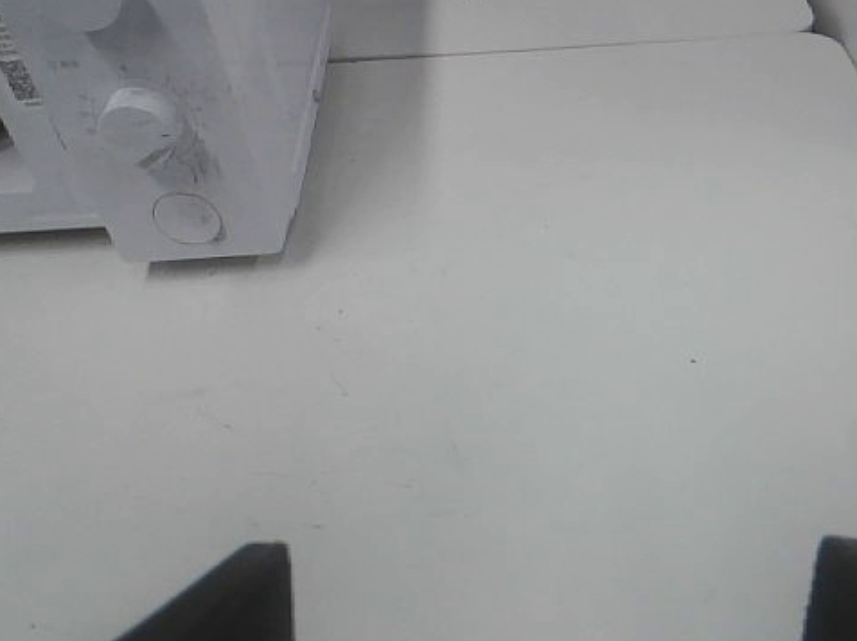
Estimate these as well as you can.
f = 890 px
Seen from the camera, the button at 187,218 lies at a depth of 0.499 m.
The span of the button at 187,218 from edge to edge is 0.035 m.
